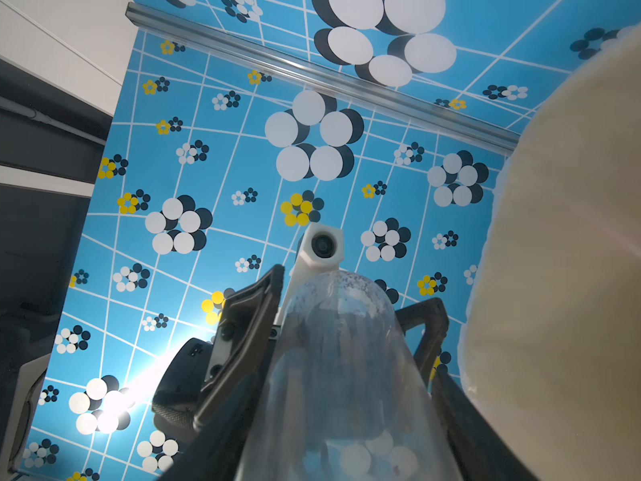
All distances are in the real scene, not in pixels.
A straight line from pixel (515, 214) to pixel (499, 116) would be 50.0 cm long.
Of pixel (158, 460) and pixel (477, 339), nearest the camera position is pixel (477, 339).
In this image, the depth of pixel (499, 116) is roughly 55.3 cm.
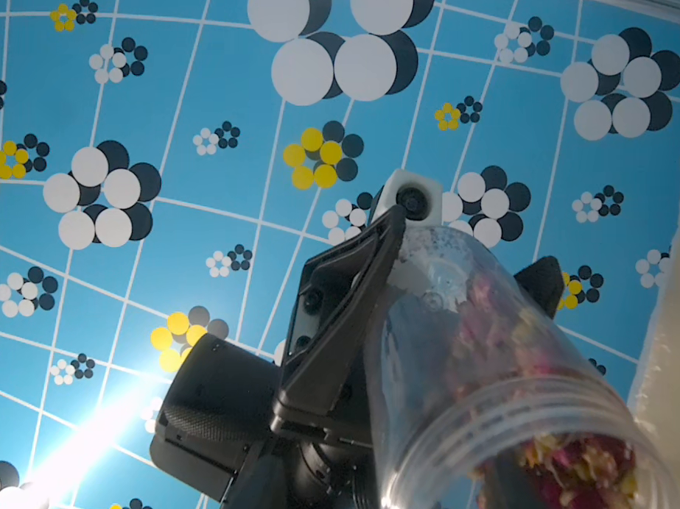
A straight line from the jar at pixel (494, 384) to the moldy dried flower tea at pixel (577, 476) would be 2.2 cm long.
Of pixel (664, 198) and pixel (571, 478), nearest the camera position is pixel (571, 478).
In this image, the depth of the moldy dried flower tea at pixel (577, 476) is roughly 9.8 cm.
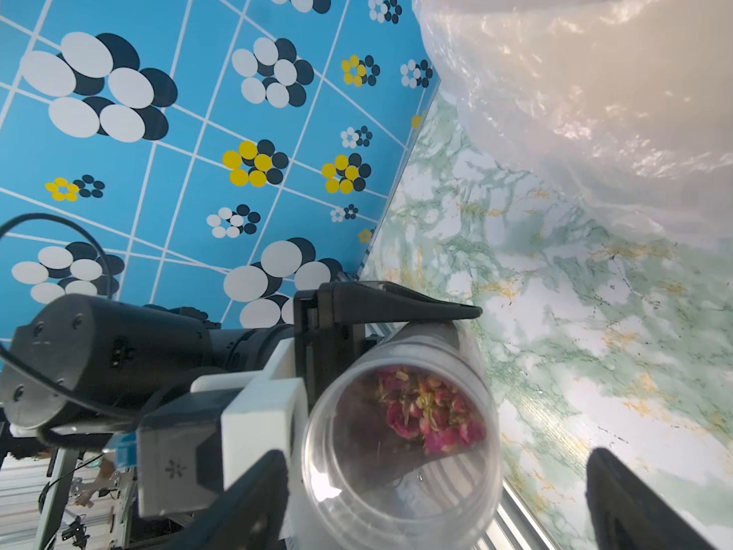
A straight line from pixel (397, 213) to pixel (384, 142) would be 16.7 cm long.
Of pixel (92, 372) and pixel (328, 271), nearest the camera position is pixel (92, 372).
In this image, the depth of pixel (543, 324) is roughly 34.8 cm.
